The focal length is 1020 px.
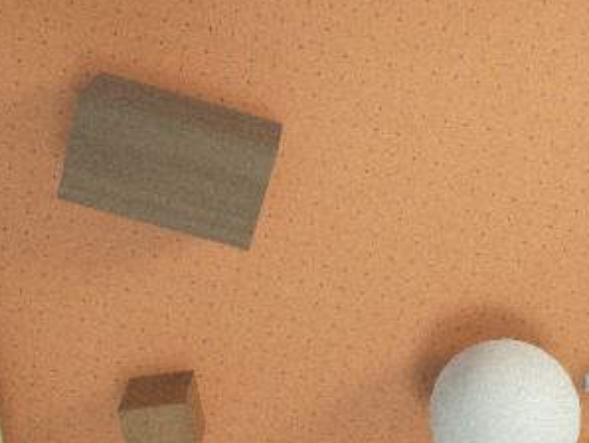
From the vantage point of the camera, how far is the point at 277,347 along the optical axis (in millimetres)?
407

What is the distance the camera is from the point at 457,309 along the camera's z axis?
1.307ft

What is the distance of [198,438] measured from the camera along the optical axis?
0.40 meters

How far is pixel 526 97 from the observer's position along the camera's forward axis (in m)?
0.37

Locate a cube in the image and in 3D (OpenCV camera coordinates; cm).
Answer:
[163, 420], at (-5.0, 7.6, 39.0)

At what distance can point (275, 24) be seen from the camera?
1.191 ft

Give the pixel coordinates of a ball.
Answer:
(504, 414)

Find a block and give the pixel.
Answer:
(168, 159)

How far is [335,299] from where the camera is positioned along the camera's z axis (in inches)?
15.70

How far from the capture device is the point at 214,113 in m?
0.36
